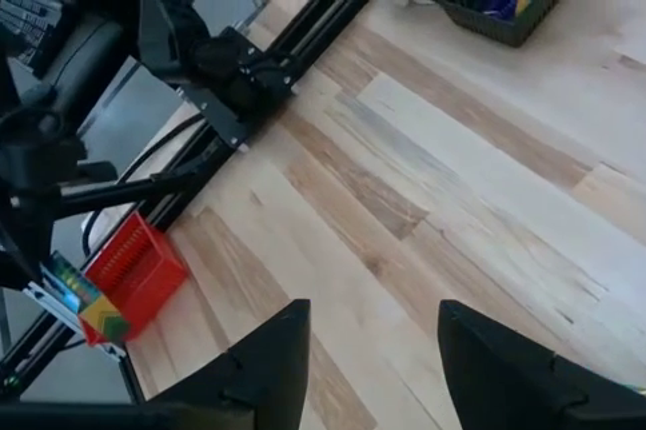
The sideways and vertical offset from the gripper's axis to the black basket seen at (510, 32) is 0.164 m to the right and 0.100 m up.
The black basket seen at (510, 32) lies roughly 0.425 m from the fingertips.
